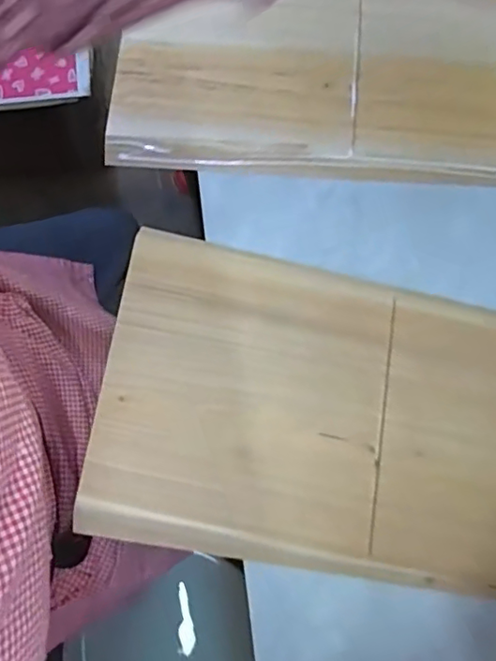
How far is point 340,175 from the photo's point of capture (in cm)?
49.2

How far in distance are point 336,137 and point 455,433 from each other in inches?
9.79

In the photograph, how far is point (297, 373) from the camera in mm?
431

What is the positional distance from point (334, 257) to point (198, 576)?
2.752 ft

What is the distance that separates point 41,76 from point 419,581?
2.531ft

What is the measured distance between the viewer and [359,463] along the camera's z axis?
42.5cm

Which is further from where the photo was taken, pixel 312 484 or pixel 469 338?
pixel 469 338

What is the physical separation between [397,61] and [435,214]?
0.138 m

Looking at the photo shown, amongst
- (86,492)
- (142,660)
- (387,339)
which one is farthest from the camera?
(142,660)

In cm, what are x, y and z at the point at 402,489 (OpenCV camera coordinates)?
(10.2, 10.9, 42.5)

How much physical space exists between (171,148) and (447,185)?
0.228 metres

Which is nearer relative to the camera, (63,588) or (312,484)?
(312,484)

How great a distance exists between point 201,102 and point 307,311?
0.198m

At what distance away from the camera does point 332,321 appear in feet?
1.466

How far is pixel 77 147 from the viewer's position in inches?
44.09

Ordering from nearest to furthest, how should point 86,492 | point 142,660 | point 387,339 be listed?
point 86,492 → point 387,339 → point 142,660

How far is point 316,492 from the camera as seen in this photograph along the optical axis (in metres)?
0.415

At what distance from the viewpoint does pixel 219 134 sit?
1.567 ft

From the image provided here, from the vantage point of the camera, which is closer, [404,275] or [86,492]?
[86,492]

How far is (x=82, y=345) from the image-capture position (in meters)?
0.515

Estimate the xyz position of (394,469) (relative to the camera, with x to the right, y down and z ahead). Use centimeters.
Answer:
(9.7, 9.6, 42.7)

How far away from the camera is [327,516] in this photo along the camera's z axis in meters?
0.412

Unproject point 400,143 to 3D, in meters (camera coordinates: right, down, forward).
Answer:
(0.120, -0.154, 0.497)
